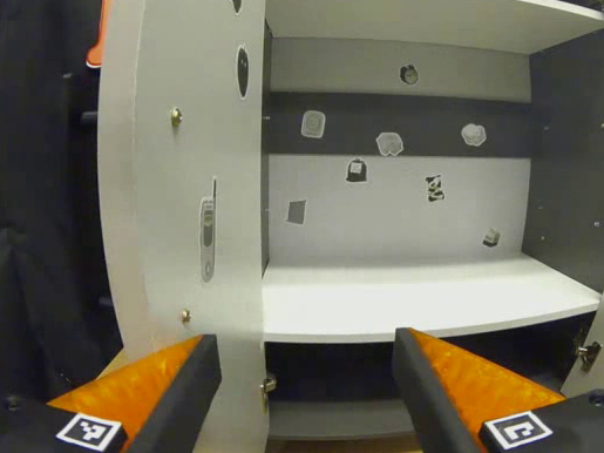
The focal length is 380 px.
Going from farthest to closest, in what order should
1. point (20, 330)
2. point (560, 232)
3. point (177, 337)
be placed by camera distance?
point (20, 330)
point (560, 232)
point (177, 337)

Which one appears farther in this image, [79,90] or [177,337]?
[79,90]

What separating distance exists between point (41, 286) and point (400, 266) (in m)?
0.800

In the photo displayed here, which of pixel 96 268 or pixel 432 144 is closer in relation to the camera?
pixel 432 144

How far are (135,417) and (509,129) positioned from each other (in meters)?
0.694

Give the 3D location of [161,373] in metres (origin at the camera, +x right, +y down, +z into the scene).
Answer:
(-0.049, 0.062, 0.119)

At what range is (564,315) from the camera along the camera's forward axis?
38.3cm

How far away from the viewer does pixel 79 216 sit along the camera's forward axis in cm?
73.5

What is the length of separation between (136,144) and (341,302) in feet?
1.325

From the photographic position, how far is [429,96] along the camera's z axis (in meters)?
0.562

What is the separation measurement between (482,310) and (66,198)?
2.720 ft

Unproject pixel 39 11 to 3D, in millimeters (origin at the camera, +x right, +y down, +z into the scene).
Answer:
(-639, -543, 582)

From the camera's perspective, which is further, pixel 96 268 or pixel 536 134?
pixel 96 268

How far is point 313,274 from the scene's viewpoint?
0.574 meters

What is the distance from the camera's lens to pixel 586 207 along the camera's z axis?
438 millimetres

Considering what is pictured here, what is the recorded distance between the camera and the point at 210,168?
0.633 ft

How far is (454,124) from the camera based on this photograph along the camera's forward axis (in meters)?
0.577

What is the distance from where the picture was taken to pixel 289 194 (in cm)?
61.0

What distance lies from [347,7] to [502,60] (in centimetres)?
33.8

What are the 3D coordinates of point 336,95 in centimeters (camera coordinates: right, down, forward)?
(5.5, -23.5, 56.1)

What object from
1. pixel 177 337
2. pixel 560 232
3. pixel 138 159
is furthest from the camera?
pixel 560 232

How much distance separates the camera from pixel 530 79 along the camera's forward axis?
54.6 centimetres

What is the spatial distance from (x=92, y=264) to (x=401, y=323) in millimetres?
694
